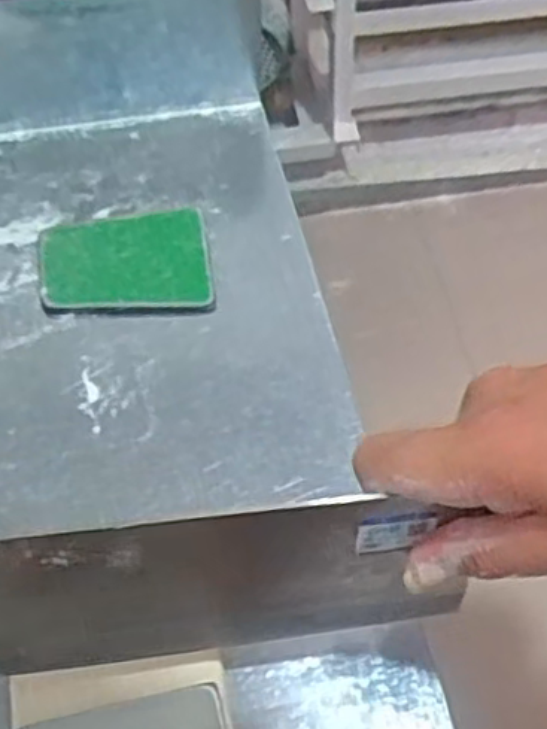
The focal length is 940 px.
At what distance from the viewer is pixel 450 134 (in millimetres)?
1977

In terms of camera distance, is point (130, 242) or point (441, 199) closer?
point (130, 242)

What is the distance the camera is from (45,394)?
1.664 ft

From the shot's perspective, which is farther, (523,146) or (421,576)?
(523,146)

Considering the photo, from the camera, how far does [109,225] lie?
572 millimetres

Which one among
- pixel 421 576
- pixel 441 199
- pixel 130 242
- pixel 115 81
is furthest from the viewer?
pixel 441 199

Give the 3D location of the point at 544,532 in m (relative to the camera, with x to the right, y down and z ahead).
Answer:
(0.093, 0.058, 0.312)

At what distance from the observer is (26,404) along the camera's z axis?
1.649ft

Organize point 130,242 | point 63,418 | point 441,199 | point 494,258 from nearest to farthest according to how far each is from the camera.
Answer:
point 63,418 → point 130,242 → point 441,199 → point 494,258

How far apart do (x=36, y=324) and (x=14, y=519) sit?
11.9 cm

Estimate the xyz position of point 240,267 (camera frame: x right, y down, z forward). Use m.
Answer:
(-0.019, -0.057, 0.562)

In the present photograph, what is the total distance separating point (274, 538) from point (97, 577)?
0.064 m

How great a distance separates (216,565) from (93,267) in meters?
0.265

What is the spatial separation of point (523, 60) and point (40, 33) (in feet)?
4.343

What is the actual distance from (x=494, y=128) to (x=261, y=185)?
1509mm

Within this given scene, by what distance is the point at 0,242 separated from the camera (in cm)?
57.7

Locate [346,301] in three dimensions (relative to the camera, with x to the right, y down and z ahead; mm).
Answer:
(126, -107, 1615)

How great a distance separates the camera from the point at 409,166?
6.297 feet

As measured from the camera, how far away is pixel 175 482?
480mm

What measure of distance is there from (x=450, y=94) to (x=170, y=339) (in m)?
1.580

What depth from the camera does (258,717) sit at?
40.7cm

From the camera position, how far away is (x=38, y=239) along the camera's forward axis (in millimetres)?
575
